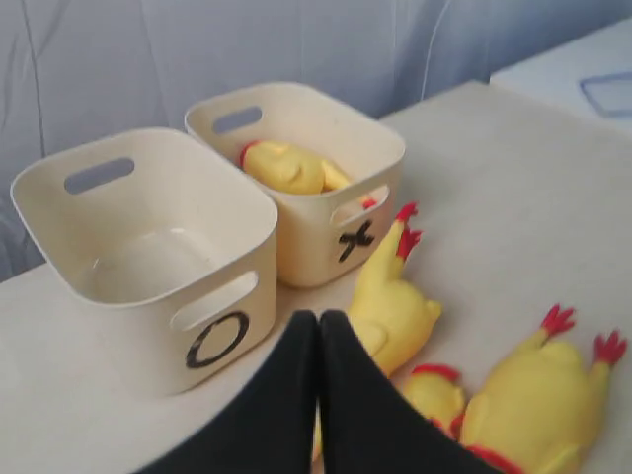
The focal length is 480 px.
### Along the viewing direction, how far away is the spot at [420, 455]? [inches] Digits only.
2.4

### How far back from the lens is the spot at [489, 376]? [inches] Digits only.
16.7

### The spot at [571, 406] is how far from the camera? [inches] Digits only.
14.6

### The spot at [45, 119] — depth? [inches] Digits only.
25.1

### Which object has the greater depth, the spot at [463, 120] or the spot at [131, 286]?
spot at [463, 120]

